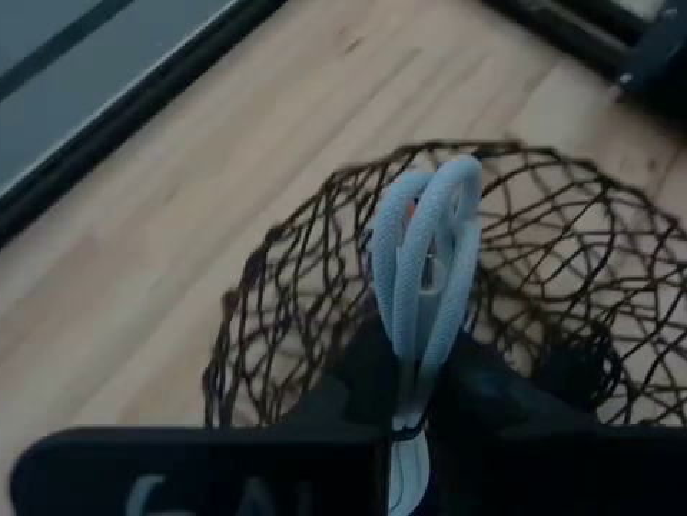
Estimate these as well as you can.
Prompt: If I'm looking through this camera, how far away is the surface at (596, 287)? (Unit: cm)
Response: ~36.2 centimetres

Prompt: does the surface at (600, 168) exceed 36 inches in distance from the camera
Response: no

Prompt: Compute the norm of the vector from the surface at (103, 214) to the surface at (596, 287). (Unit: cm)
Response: ~39.8 centimetres

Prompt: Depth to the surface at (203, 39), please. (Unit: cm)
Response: ~42.8 centimetres

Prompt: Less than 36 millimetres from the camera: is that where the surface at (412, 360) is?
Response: no

